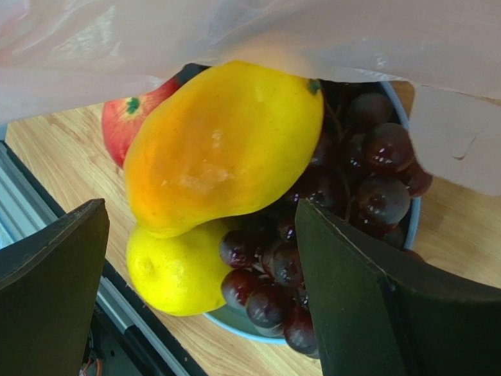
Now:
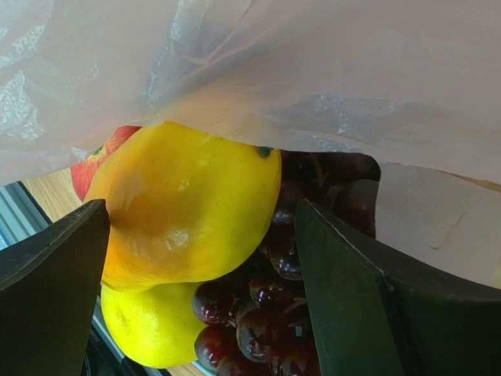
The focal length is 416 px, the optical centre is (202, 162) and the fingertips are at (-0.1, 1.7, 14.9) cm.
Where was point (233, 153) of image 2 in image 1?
[288, 88]
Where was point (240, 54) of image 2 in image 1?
[292, 7]
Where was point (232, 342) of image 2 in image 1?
[257, 281]
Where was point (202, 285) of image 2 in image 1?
[229, 232]
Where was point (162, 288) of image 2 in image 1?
[193, 233]
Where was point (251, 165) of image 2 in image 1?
[303, 98]
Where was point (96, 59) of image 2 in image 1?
[174, 1]
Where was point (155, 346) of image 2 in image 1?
[182, 290]
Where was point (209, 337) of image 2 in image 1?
[234, 279]
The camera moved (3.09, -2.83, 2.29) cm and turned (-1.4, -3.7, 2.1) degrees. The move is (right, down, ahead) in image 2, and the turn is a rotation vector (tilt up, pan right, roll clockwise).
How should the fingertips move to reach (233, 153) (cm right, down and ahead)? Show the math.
In image 1: (288, 88)
Lens distortion: small
Corrected for the turn = (288, 88) rotated by (1.4, 3.7, -2.1) degrees = (314, 73)
Parallax in x = 314 - 233 = 81 px
Pixels from centre = 314 - 202 = 112 px
Depth = (focal length · move right - pixels from centre · move ahead) / parallax = (416 · 3.09 - 112 · 2.29) / 81 = (1285.44 - 256.48) / 81 = 1028.96 / 81 = 12.7 cm
Right of the camera = (x - centre x) · depth / focal length = (233 - 202) · 12.7 / 416 = 0.9 cm
Down from the camera = (y - centre y) · depth / focal length = (153 - 162) · 12.7 / 416 = -0.3 cm
From the fingertips = (right, down, depth) - fingertips = (0.9, -0.3, 12.7) - (-0.1, 1.7, 14.9) = (1.0, -2.0, -2.2) cm
Between the fingers? no
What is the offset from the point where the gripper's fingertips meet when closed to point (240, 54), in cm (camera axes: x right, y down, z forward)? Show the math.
In image 1: (292, 7)
Lens distortion: small
Corrected for the turn = (292, 7) rotated by (1.4, 3.7, -2.1) degrees = (315, -11)
Parallax in x = 315 - 240 = 75 px
Pixels from centre = 315 - 202 = 113 px
Depth = (focal length · move right - pixels from centre · move ahead) / parallax = (416 · 3.09 - 113 · 2.29) / 75 = (1285.44 - 258.77) / 75 = 1026.67 / 75 = 13.7 cm
Right of the camera = (x - centre x) · depth / focal length = (240 - 202) · 13.7 / 416 = 1.3 cm
Down from the camera = (y - centre y) · depth / focal length = (54 - 162) · 13.7 / 416 = -3.6 cm
From the fingertips = (right, down, depth) - fingertips = (1.3, -3.6, 13.7) - (-0.1, 1.7, 14.9) = (1.4, -5.3, -1.2) cm
Between the fingers? no
